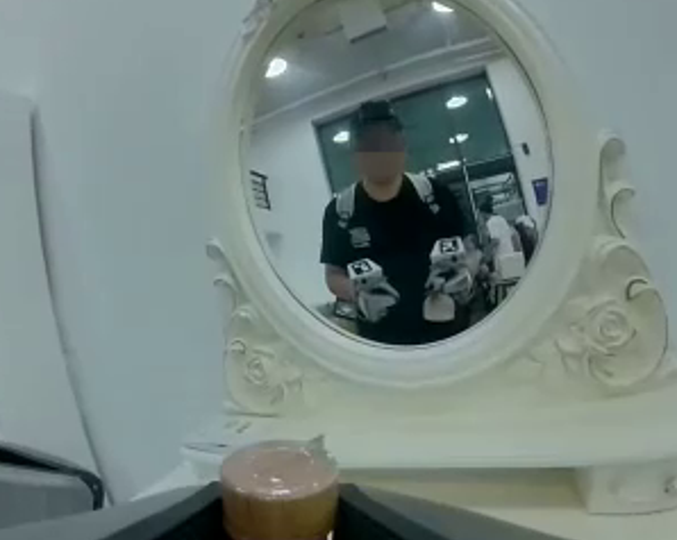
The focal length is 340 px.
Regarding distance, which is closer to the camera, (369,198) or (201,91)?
(369,198)

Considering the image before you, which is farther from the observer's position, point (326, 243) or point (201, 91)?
point (201, 91)

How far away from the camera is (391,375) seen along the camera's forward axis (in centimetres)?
46.1

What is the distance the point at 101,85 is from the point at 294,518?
102.9 cm

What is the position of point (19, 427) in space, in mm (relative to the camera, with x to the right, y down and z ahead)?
(-839, 394, 618)

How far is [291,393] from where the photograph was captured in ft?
1.72

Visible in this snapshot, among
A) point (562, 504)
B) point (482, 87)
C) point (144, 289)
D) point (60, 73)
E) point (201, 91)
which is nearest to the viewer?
point (562, 504)

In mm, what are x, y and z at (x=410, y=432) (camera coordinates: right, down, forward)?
(98, 209, 417)

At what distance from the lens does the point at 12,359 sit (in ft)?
2.15

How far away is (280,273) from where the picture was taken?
0.55 meters

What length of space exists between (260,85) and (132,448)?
2.985ft

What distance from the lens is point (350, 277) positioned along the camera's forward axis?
0.52 metres

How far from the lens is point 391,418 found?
0.47 meters

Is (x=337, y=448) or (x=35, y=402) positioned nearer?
(x=337, y=448)

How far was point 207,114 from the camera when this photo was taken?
54.9cm

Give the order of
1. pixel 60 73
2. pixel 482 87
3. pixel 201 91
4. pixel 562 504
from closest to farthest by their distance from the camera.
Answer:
pixel 562 504 → pixel 482 87 → pixel 201 91 → pixel 60 73

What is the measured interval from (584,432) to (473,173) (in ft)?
1.16

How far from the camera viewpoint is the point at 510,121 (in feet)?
1.46

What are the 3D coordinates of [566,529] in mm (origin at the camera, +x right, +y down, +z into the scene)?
(259, 268, 279)

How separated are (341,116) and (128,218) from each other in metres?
0.52

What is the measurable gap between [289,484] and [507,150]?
493mm

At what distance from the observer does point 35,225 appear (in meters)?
0.81

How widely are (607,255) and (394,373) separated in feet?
1.02
